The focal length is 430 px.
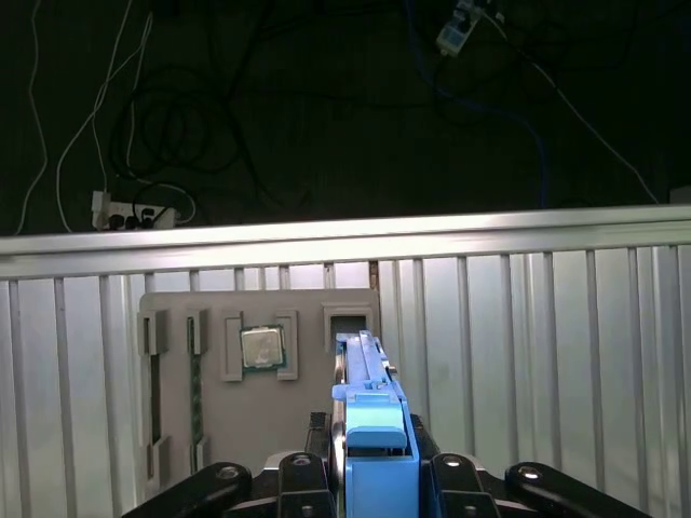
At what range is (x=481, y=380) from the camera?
15.19 inches

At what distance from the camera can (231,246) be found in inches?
14.90

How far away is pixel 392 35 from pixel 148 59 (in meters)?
0.690

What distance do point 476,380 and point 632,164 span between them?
1.182 m

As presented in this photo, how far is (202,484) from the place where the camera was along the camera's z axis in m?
0.097

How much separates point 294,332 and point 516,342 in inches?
7.91

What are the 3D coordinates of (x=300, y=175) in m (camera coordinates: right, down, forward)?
(-0.125, -0.249, 1.193)

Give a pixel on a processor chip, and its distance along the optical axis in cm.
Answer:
(261, 348), 35.8 cm

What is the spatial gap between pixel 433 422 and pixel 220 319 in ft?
0.687

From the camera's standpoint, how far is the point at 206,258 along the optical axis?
377 mm

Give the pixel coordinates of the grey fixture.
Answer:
(217, 433)

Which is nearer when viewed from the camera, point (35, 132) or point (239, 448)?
point (239, 448)

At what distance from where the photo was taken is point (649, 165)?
1.237 metres

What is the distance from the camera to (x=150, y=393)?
0.356m

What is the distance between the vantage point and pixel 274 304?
0.369 metres

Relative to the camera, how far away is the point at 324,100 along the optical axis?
119.3 cm

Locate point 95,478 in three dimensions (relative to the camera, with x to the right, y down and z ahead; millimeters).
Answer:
(-222, 190, 375)

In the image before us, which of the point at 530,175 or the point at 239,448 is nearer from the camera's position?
the point at 239,448

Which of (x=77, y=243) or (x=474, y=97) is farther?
(x=474, y=97)

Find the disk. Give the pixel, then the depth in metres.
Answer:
(369, 414), 0.125 metres
